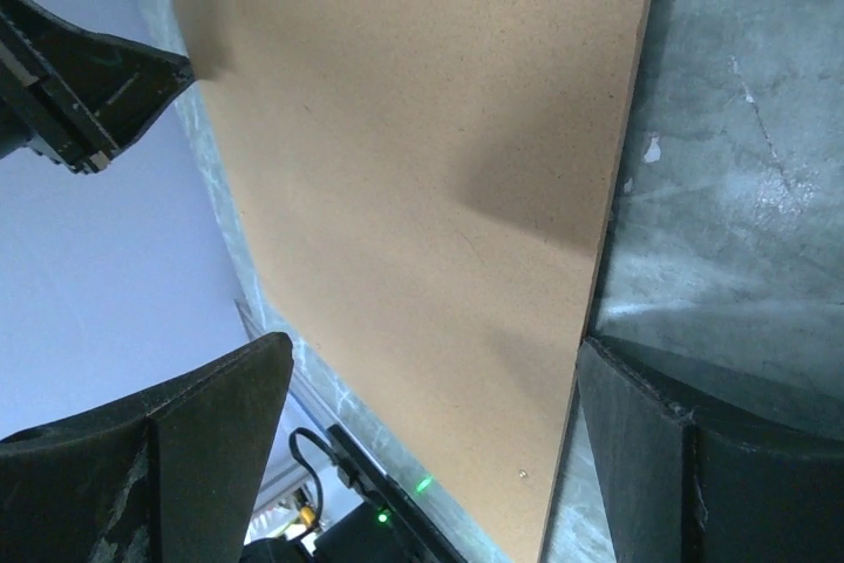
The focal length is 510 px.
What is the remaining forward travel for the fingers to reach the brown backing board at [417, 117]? ~6.7 cm.
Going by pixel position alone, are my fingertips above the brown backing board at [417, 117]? No.
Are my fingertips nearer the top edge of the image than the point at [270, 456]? Yes.
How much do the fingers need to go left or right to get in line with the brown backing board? 0.6 cm to the left.
